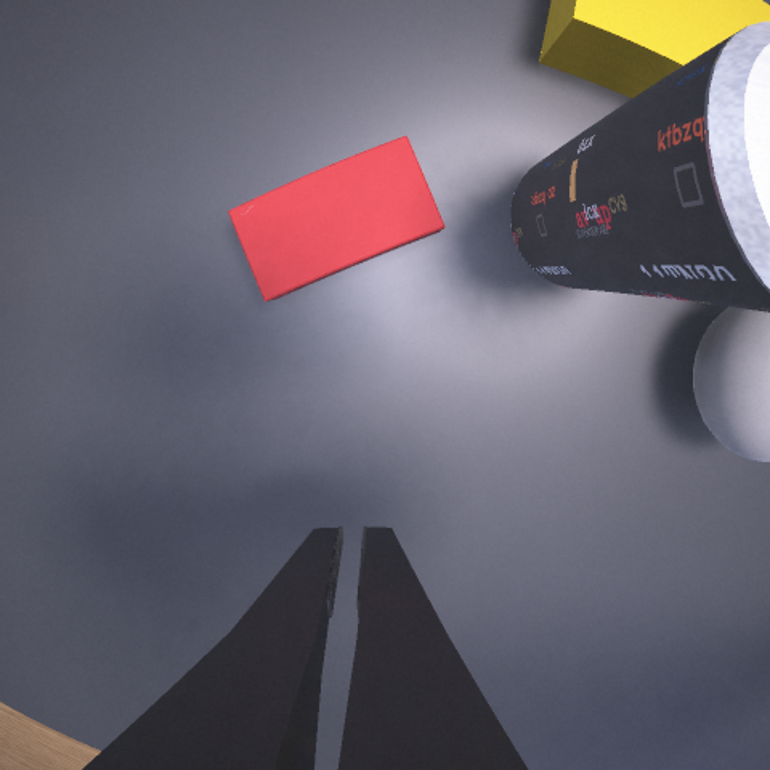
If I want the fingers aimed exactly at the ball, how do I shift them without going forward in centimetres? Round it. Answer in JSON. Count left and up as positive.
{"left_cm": -14, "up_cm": 3}
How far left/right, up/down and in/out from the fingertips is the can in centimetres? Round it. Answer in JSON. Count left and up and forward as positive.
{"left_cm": -6, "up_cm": 8, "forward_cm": -5}
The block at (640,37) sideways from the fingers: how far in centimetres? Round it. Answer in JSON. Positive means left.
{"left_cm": -9}
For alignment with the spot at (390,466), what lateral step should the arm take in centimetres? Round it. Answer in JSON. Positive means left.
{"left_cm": -1}
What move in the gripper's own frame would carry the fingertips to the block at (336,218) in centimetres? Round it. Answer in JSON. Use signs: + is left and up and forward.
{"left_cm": 1, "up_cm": 8, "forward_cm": 6}
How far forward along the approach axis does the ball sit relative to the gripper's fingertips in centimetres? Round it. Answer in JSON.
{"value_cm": 3}
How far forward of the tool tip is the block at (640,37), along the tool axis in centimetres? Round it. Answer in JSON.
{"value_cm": 4}
